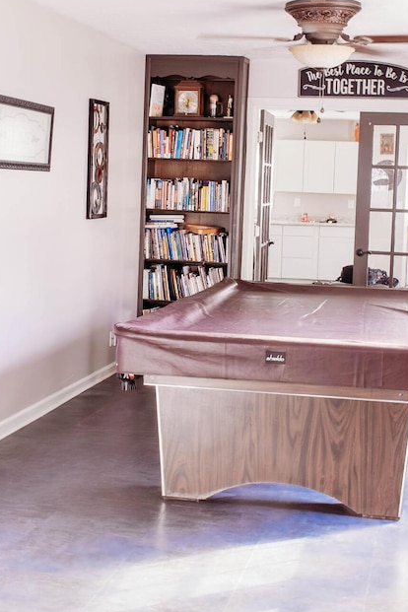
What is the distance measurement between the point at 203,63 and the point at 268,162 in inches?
48.3

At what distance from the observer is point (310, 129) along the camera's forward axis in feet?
39.9

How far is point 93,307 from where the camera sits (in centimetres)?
656

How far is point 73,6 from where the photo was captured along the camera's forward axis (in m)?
5.34

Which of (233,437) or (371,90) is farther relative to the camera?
(371,90)

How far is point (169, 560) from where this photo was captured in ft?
11.8

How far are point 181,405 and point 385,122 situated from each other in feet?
12.7

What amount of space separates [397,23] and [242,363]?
2805 millimetres

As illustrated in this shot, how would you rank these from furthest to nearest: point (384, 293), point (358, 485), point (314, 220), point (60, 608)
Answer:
point (314, 220)
point (384, 293)
point (358, 485)
point (60, 608)

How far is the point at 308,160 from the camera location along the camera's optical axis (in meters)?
12.0

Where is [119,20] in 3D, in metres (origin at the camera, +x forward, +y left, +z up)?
(5.78, 0.54, 1.83)

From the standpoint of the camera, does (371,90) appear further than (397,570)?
Yes

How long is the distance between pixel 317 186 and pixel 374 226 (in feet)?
15.4

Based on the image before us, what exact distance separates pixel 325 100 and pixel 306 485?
3.84m

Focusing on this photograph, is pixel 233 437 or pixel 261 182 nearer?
pixel 233 437

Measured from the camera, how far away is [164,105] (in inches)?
291

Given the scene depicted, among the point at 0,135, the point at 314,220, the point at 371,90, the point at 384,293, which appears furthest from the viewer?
the point at 314,220

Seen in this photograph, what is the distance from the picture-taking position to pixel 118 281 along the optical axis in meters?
7.08

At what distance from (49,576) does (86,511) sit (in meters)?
0.67

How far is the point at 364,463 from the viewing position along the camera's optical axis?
4.11 m

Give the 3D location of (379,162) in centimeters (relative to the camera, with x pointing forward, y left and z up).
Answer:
(731, -142, 116)

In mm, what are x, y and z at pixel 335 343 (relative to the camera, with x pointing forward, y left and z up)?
(3809, -544, -154)

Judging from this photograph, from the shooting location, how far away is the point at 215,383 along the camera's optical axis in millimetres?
4083
